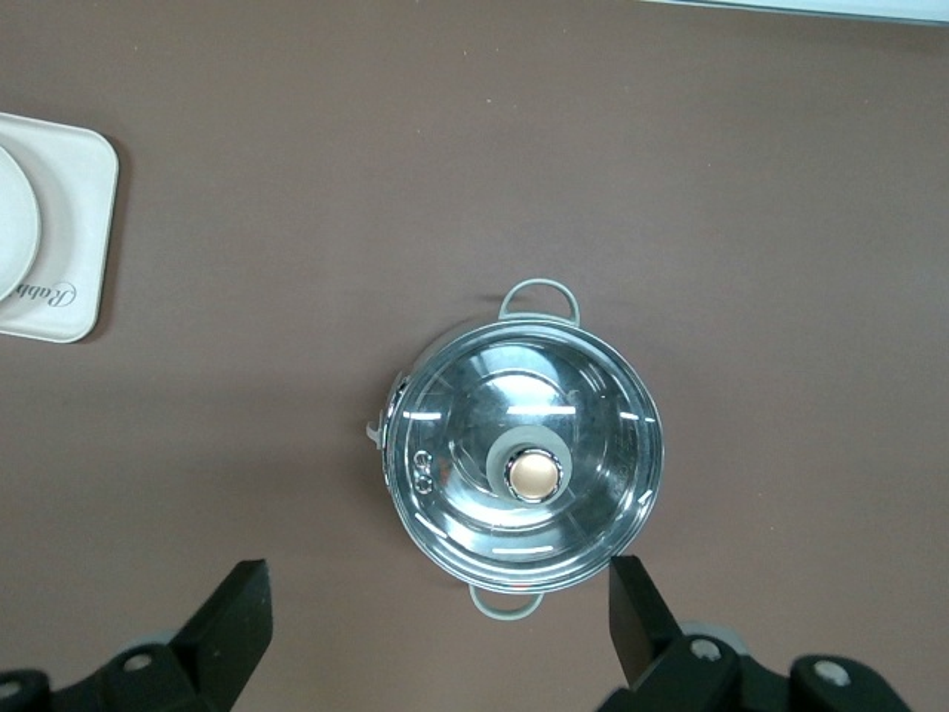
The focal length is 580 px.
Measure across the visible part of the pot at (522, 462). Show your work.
Physical span: about 23.9 cm
Edge pixels: (414, 539), (629, 366)
Span in pixels = sqrt((629 - 414)^2 + (539 - 366)^2) = 276 px
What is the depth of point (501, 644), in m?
0.644
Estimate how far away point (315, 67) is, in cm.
59.5
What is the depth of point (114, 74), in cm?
58.5
